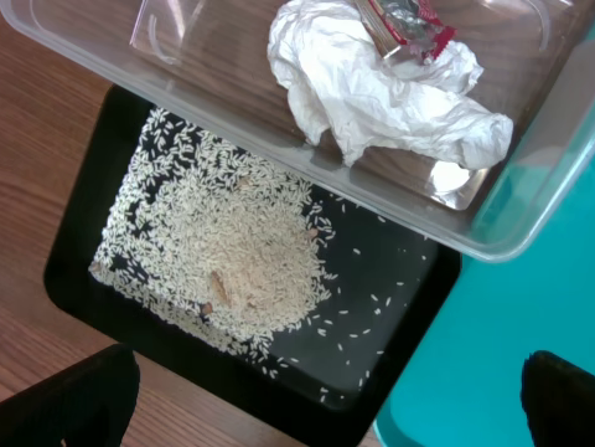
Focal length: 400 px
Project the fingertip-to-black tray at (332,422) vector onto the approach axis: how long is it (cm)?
Something like 14.8 cm.
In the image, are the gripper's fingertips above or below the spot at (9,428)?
In the image, the gripper's fingertips are above the spot at (9,428).
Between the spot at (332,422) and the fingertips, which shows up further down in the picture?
In the picture, the spot at (332,422) appears further down.
